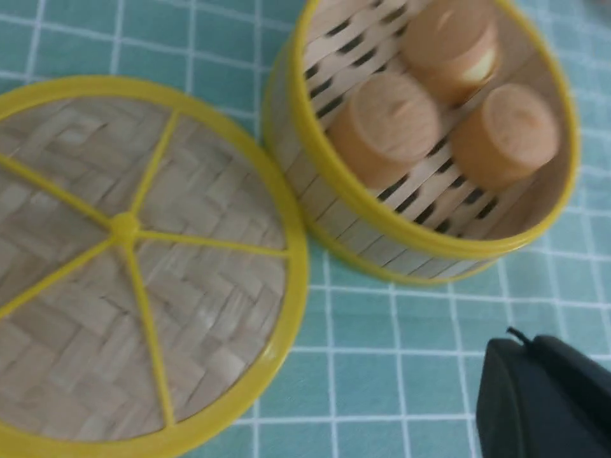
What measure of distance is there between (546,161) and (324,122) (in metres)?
0.150

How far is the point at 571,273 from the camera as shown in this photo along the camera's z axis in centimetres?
45.2

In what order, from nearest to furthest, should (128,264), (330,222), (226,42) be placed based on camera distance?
(128,264)
(330,222)
(226,42)

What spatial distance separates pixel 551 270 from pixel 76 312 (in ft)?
1.131

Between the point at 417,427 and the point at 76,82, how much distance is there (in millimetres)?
293

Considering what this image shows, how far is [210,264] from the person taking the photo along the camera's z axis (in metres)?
0.316

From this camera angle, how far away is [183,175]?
33.4 centimetres

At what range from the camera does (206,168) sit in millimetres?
345

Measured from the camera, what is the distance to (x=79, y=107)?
0.331m

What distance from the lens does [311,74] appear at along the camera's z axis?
395 millimetres

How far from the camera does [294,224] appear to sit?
36.2cm

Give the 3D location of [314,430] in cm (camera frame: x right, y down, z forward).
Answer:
(0.5, 11.7, 33.0)

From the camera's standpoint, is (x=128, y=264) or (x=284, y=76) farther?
(x=284, y=76)

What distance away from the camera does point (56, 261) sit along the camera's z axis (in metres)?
0.284

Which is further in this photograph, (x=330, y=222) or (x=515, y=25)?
(x=515, y=25)

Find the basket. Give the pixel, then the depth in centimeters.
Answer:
(333, 216), 34.7 centimeters

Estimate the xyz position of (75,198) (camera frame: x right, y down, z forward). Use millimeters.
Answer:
(-119, -16, 298)

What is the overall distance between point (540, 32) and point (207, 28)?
12.97 inches

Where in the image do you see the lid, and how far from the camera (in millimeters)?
[91,266], 287 millimeters
